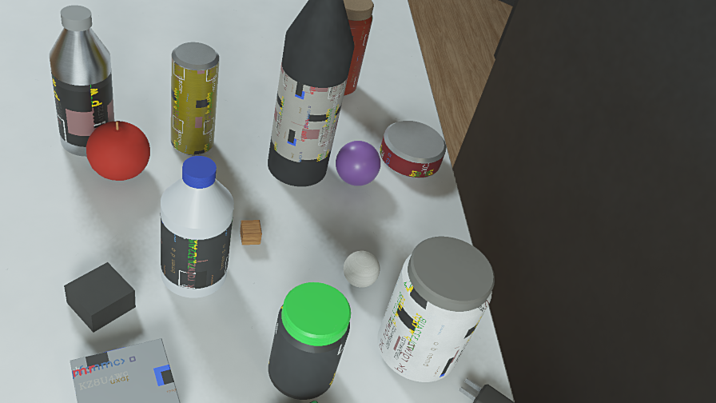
Q1. Which one is less deep in the scene, the spot at (495, 298) or the can seen at (412, 149)?
A1. The can seen at (412, 149)

Q2. What is the true 3D distance from the bottle seen at (80, 80) to the block seen at (100, 297)?
A2. Roughly 244mm

Q3. Estimate the camera's range to the block seen at (100, 297).
A3. Roughly 642mm

Q4. Does the spot at (328, 26) lie beyond 1200mm of the camera?
A4. Nope

Q5. Compare the jar seen at (435, 308) with the bottle seen at (80, 80): which one is closer to the camera?
A5. The jar

Q6. How far is the spot at (303, 349) from me, looking through this camera?
A6. Roughly 577mm

Q7. How far from the camera would you say the spot at (422, 65) is?
A7. Roughly 1100mm

Q8. Which of the spot at (359, 166) and the spot at (159, 302) is at the greater distance from the camera?
A8. The spot at (359, 166)

